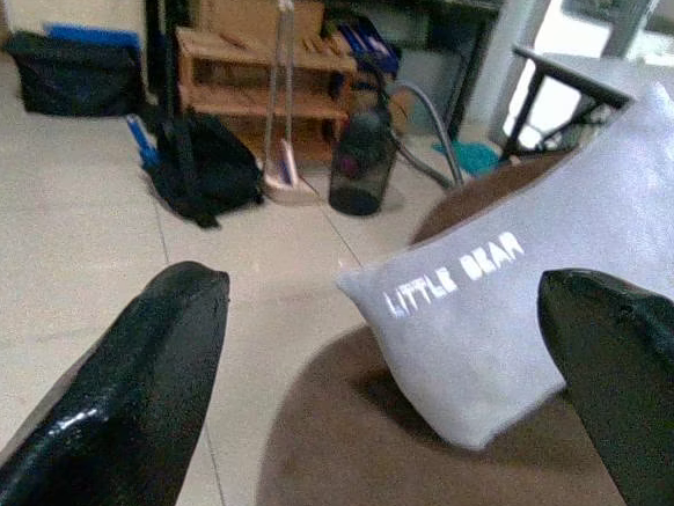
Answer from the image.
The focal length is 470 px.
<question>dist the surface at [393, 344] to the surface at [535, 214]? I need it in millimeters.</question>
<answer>185</answer>
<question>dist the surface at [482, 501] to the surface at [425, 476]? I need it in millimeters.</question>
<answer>59</answer>
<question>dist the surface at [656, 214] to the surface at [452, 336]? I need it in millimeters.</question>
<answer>214</answer>
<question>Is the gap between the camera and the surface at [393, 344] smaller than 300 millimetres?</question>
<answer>No</answer>
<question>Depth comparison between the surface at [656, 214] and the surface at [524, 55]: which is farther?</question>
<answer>surface at [524, 55]</answer>
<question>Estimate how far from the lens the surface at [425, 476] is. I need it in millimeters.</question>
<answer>474</answer>
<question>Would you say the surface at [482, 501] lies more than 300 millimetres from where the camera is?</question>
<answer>Yes</answer>
